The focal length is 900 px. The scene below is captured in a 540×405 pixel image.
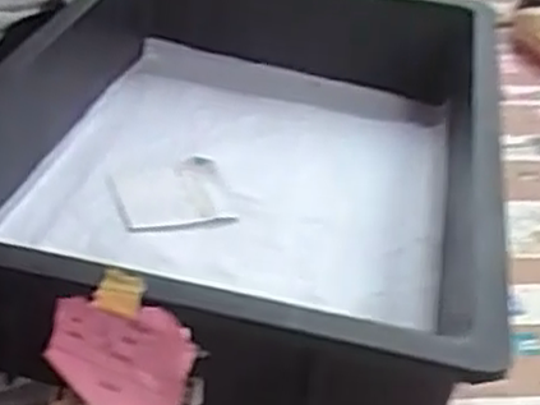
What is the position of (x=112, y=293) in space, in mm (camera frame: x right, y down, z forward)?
(-69, 40, 391)

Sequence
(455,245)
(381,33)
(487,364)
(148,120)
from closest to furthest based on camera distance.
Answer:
1. (487,364)
2. (455,245)
3. (148,120)
4. (381,33)

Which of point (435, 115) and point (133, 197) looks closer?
point (133, 197)

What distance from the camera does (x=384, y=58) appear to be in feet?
2.488

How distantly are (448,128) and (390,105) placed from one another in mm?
64

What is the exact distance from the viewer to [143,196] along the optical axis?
60.8cm

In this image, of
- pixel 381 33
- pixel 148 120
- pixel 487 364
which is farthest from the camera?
pixel 381 33

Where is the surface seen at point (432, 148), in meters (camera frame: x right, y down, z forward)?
(0.120, -0.040, 0.675)

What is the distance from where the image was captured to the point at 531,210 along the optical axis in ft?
2.161

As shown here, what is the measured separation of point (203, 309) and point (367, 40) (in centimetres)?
43.5

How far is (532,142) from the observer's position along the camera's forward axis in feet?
2.393

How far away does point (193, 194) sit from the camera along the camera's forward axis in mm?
610

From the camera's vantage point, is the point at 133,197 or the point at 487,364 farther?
the point at 133,197

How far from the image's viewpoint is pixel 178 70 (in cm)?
80.8

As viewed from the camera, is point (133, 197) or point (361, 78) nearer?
point (133, 197)

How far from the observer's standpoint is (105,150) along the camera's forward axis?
0.651 metres

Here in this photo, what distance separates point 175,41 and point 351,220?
291 millimetres

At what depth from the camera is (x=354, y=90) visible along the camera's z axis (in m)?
0.768

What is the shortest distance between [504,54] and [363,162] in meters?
0.267

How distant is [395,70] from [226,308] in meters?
0.416

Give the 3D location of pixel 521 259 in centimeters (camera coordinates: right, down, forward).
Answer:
(16.5, 3.8, 60.5)

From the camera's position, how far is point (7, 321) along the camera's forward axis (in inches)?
16.63

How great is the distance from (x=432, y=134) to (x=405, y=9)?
127 millimetres
